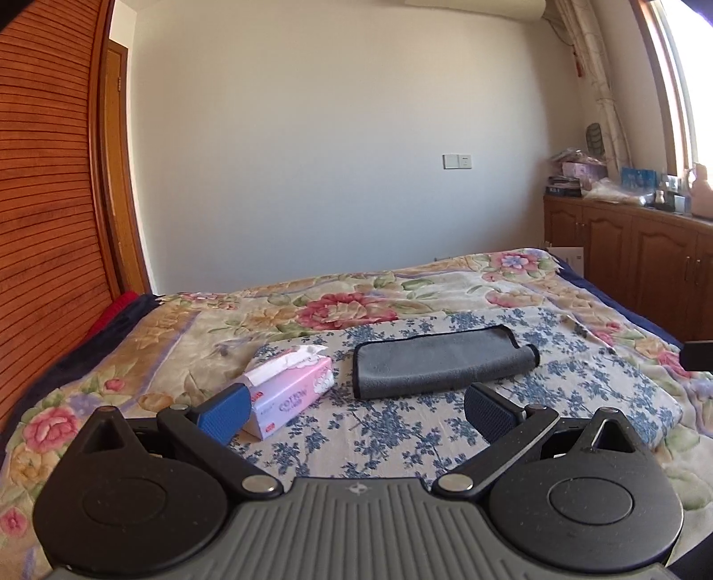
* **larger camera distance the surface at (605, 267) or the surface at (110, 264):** the surface at (605, 267)
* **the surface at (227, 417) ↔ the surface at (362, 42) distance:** 200 cm
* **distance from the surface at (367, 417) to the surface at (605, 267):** 153 cm
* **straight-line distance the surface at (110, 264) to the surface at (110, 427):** 102 cm
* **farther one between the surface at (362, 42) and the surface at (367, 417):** the surface at (362, 42)
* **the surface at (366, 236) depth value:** 182 cm
